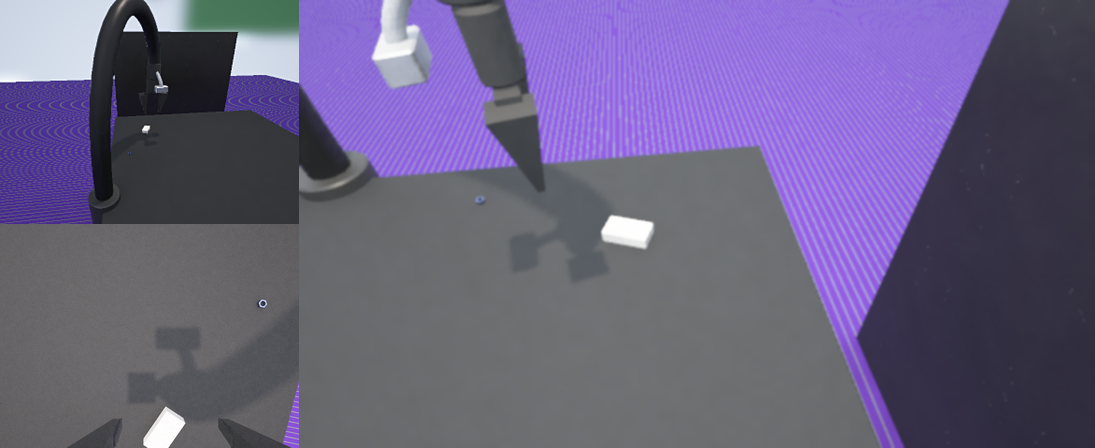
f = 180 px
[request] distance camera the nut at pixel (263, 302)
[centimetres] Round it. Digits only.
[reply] 23
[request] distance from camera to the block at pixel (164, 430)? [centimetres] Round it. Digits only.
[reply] 23
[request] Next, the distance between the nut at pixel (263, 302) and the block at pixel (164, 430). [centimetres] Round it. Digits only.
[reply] 21
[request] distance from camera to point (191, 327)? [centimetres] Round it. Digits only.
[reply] 24
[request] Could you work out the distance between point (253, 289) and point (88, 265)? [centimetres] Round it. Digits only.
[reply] 22
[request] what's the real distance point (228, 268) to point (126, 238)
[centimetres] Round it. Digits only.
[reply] 14
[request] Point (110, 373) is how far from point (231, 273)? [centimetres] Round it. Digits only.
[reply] 20
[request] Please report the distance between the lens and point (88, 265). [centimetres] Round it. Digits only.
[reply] 23
